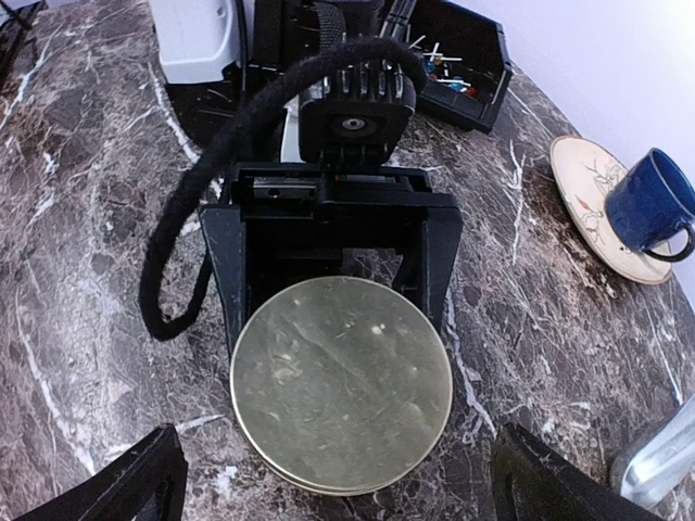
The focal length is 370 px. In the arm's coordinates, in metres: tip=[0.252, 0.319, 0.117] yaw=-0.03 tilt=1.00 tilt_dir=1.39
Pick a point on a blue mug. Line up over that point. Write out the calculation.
Blue mug: at (649, 205)
Where the gripper would land: (324, 451)
Error right in the image ≈ 0.318 m
Error up in the image ≈ 0.182 m
Image right, in the arm's axes = (cos(yaw), sin(yaw)) = (cos(-0.03), sin(-0.03)) = (1.000, -0.030)
Image up, in the arm's axes = (-sin(yaw), cos(yaw)) = (0.030, 1.000)
Move = error right · image right + error up · image up = 0.318 · (1.000, -0.030) + 0.182 · (0.030, 1.000) = (0.323, 0.172) m
New position = tip + move = (0.252, 0.319) + (0.323, 0.172) = (0.575, 0.491) m
Length of the move = √(0.323² + 0.172²) = 0.366 m
Lined up already (within 0.02 m)? 0.366 ≥ 0.02, so no
